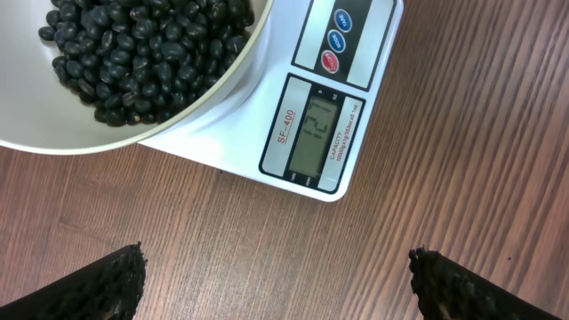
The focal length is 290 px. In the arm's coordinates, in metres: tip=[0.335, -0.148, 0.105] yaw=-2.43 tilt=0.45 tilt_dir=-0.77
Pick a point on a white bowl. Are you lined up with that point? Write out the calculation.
White bowl: pixel (50, 125)
Where the gripper would land: (291, 205)
Offset right in the image ≈ -0.113 m
Offset up in the image ≈ 0.050 m
Image right, in the arm's axes = (cos(yaw), sin(yaw)) = (cos(-2.43), sin(-2.43)) = (-0.757, -0.653)
Image up, in the arm's axes = (-sin(yaw), cos(yaw)) = (0.653, -0.757)
Move = offset right · image right + offset up · image up = -0.113 · (-0.757, -0.653) + 0.050 · (0.653, -0.757) = (0.118, 0.036) m
New position = tip + move = (0.335, -0.148) + (0.118, 0.036) = (0.453, -0.112) m
Length of the move = √(0.118² + 0.036²) = 0.123 m
Lined up (within 0.02 m)? 0.123 ≥ 0.02, so no
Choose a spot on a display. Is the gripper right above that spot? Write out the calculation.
Display: pixel (307, 160)
Where the gripper would land: (291, 205)
Offset right in the image ≈ 0.011 m
Offset up in the image ≈ 0.034 m
Image right, in the arm's axes = (cos(yaw), sin(yaw)) = (cos(-2.43), sin(-2.43)) = (-0.757, -0.653)
Image up, in the arm's axes = (-sin(yaw), cos(yaw)) = (0.653, -0.757)
Move = offset right · image right + offset up · image up = 0.011 · (-0.757, -0.653) + 0.034 · (0.653, -0.757) = (0.014, -0.033) m
New position = tip + move = (0.335, -0.148) + (0.014, -0.033) = (0.349, -0.181) m
Length of the move = √(0.014² + (-0.033)²) = 0.036 m
Lined up (within 0.02 m)? 0.036 ≥ 0.02, so no
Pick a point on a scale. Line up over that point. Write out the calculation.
Scale: pixel (279, 136)
Where the gripper would land: (291, 205)
Offset right in the image ≈ -0.007 m
Offset up in the image ≈ 0.048 m
Image right, in the arm's axes = (cos(yaw), sin(yaw)) = (cos(-2.43), sin(-2.43)) = (-0.757, -0.653)
Image up, in the arm's axes = (-sin(yaw), cos(yaw)) = (0.653, -0.757)
Move = offset right · image right + offset up · image up = -0.007 · (-0.757, -0.653) + 0.048 · (0.653, -0.757) = (0.037, -0.032) m
New position = tip + move = (0.335, -0.148) + (0.037, -0.032) = (0.372, -0.180) m
Length of the move = √(0.037² + (-0.032)²) = 0.049 m
Lined up before the move (within 0.02 m)? 0.049 ≥ 0.02, so no
